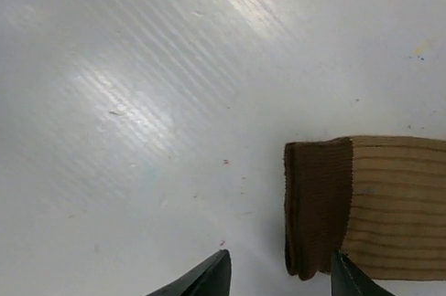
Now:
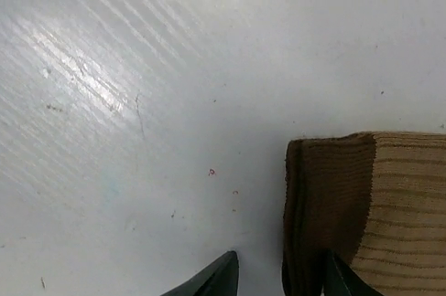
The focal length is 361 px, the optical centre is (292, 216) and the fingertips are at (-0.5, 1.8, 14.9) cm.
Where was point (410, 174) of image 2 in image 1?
[383, 168]
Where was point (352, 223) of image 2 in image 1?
[338, 209]
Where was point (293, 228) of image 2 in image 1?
[292, 214]
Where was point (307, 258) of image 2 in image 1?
[304, 239]
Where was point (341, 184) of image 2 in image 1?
[326, 176]
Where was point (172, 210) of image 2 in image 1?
[195, 192]
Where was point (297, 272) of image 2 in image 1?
[296, 251]
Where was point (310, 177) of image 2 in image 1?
[301, 170]
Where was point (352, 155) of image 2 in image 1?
[333, 154]
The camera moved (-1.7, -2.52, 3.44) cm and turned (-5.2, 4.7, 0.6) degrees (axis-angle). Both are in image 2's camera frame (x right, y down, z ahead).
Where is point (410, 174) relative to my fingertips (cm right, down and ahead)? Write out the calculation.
In image 1: (383, 168)
Lens distortion: small
Corrected for the turn = (383, 168) rotated by (5.2, -4.7, -0.6) degrees = (353, 134)
Disparity in x = 353 − 410 = -57 px
Pixels from centre = 353 − 292 = 61 px
Depth = (focal length × move right − pixels from centre × move ahead) ÷ disparity = (361 × (-1.7) − 61 × 3.44) ÷ (-57) = (-613.7 − 209.84) ÷ (-57) = -823.54 ÷ (-57) = 14.4 cm
Right of the camera = (x − centre x) × depth ÷ focal length = (410 − 292) × 14.4 ÷ 361 = 4.7 cm
Down from the camera = (y − centre y) × depth ÷ focal length = (174 − 216) × 14.4 ÷ 361 = -1.7 cm
From the fingertips = (right, down, depth) − fingertips = (4.7, -1.7, 14.4) − (-0.5, 1.8, 14.9) = (5.2, -3.5, -0.5) cm
Between the fingers? no
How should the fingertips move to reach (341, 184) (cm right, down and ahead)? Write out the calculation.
In image 1: (326, 176)
Lens distortion: small
Corrected for the turn = (326, 176) rotated by (5.2, -4.7, -0.6) degrees = (296, 142)
Disparity in x = 296 − 341 = -45 px
Pixels from centre = 296 − 292 = 4 px
Depth = (focal length × move right − pixels from centre × move ahead) ÷ disparity = (361 × (-1.7) − 4 × 3.44) ÷ (-45) = (-613.7 − 13.76) ÷ (-45) = -627.46 ÷ (-45) = 13.9 cm
Right of the camera = (x − centre x) × depth ÷ focal length = (341 − 292) × 13.9 ÷ 361 = 1.9 cm
Down from the camera = (y − centre y) × depth ÷ focal length = (184 − 216) × 13.9 ÷ 361 = -1.2 cm
From the fingertips = (right, down, depth) − fingertips = (1.9, -1.2, 13.9) − (-0.5, 1.8, 14.9) = (2.4, -3.0, -1.0) cm
Between the fingers? no
